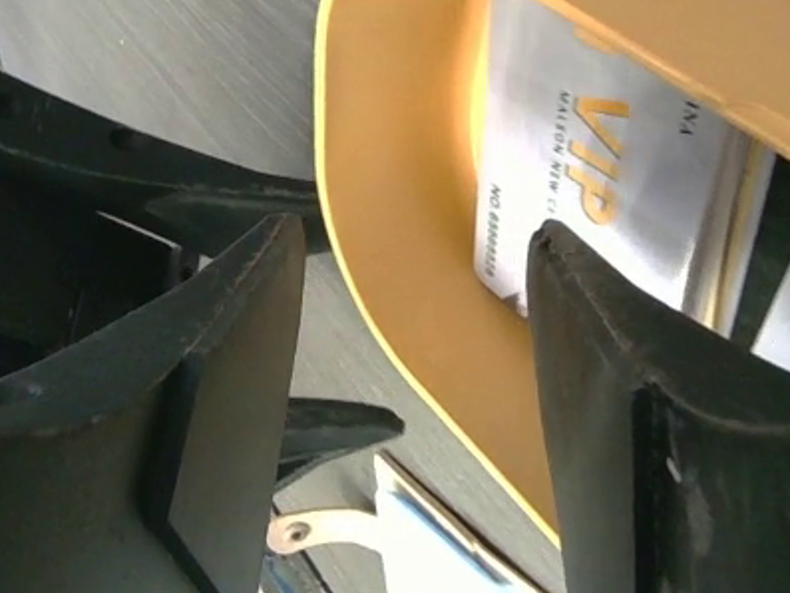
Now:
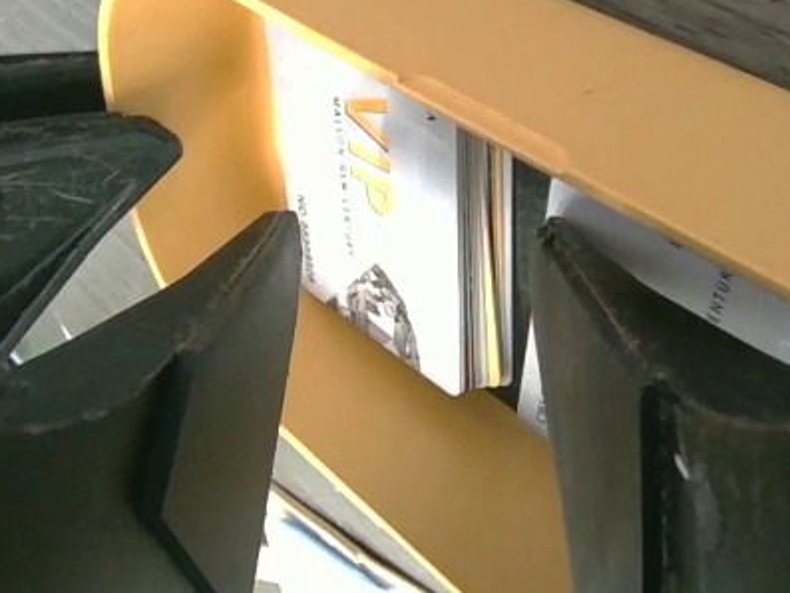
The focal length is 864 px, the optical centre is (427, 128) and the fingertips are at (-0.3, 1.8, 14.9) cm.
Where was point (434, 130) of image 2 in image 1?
[688, 144]
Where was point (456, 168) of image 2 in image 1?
[709, 187]
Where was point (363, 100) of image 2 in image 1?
[599, 100]
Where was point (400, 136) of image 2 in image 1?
[640, 144]
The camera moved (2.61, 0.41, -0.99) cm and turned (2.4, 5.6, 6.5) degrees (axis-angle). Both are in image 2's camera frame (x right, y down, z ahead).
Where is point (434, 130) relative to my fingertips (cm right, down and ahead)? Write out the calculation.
In image 1: (688, 144)
Lens distortion: small
Without the rotation = (688, 144) rotated by (-2.4, -5.6, -6.5) degrees = (601, 155)
Parallax in x = 601 - 434 = 167 px
Pixels from centre = 601 - 427 = 174 px
Depth = (focal length × move right - pixels from centre × move ahead) / parallax = (864 × 2.61 - 174 × (-0.99)) / 167 = (2255.04 - (-172.26)) / 167 = 2427.3 / 167 = 14.5 cm
Right of the camera = (x - centre x) × depth / focal length = (434 - 427) × 14.5 / 864 = 0.1 cm
Down from the camera = (y - centre y) × depth / focal length = (130 - 128) × 14.5 / 864 = 0.0 cm
From the fingertips = (right, down, depth) - fingertips = (0.1, 0.0, 14.5) - (-0.3, 1.8, 14.9) = (0.4, -1.8, -0.4) cm
Between the fingers? maybe
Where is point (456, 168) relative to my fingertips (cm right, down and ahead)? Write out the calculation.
In image 1: (709, 187)
Lens distortion: small
Without the rotation = (709, 187) rotated by (-2.4, -5.6, -6.5) degrees = (626, 194)
Parallax in x = 626 - 456 = 170 px
Pixels from centre = 626 - 427 = 199 px
Depth = (focal length × move right - pixels from centre × move ahead) / parallax = (864 × 2.61 - 199 × (-0.99)) / 170 = (2255.04 - (-197.01)) / 170 = 2452.05 / 170 = 14.4 cm
Right of the camera = (x - centre x) × depth / focal length = (456 - 427) × 14.4 / 864 = 0.5 cm
Down from the camera = (y - centre y) × depth / focal length = (168 - 128) × 14.4 / 864 = 0.7 cm
From the fingertips = (right, down, depth) - fingertips = (0.5, 0.7, 14.4) - (-0.3, 1.8, 14.9) = (0.8, -1.1, -0.5) cm
Between the fingers? maybe
